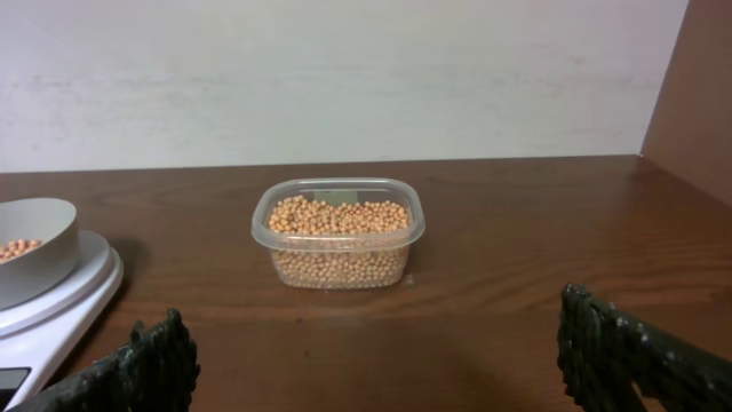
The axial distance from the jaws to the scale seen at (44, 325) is six inches.
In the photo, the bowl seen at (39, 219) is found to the left of the gripper.
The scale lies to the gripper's left.
